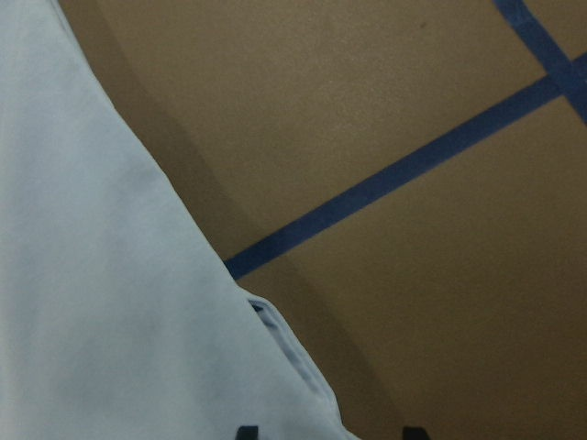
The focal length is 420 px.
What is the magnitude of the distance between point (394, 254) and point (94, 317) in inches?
5.11

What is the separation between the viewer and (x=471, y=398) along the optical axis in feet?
0.523

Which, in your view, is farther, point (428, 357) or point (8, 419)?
point (8, 419)

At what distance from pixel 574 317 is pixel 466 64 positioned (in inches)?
4.29

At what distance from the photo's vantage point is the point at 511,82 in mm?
174

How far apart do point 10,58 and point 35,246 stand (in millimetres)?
99

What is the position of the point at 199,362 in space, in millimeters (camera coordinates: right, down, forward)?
(-38, 58, 171)

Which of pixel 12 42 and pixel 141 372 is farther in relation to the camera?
pixel 12 42

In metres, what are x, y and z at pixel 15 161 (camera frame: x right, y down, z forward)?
(-0.135, -0.028, 0.205)

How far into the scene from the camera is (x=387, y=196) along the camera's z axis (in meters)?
0.177

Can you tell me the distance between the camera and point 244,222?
0.614 feet

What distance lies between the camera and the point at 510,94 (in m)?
0.173

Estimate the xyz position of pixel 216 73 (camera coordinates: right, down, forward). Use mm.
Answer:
(-37, -69, 201)

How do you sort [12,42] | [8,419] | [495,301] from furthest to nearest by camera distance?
[12,42] → [8,419] → [495,301]

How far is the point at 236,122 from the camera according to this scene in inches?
7.69

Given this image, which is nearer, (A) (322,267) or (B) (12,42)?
(A) (322,267)

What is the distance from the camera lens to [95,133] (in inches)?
7.74

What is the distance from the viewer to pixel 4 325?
0.634 feet

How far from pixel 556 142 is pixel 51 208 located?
0.220 m

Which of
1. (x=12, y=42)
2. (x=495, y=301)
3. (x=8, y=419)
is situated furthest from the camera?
(x=12, y=42)

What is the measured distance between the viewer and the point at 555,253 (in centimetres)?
16.1

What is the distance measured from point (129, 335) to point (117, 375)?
1.7 cm

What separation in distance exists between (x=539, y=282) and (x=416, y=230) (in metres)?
0.049
